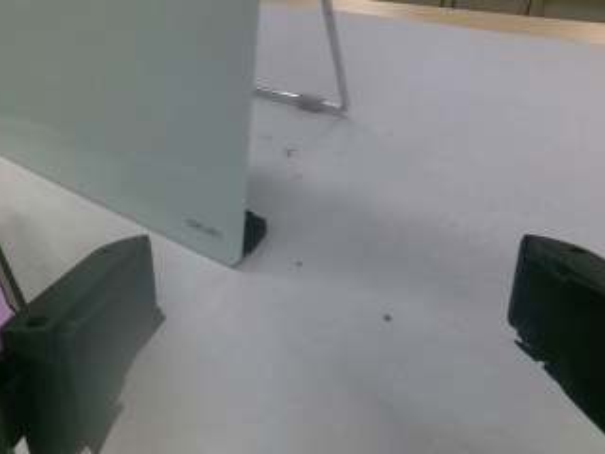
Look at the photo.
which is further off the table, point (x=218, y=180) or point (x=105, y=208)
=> Point (x=218, y=180).
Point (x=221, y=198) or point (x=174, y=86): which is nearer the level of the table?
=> Point (x=221, y=198).
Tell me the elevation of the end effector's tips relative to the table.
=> 6.2 cm.
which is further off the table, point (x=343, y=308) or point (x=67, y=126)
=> Point (x=67, y=126).
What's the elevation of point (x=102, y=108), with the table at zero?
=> 5.3 cm.
